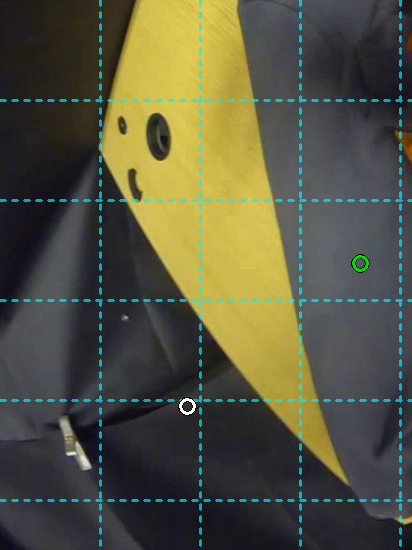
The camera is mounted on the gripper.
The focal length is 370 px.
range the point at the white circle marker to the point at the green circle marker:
27 in
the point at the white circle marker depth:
31 in
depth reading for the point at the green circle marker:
9 in
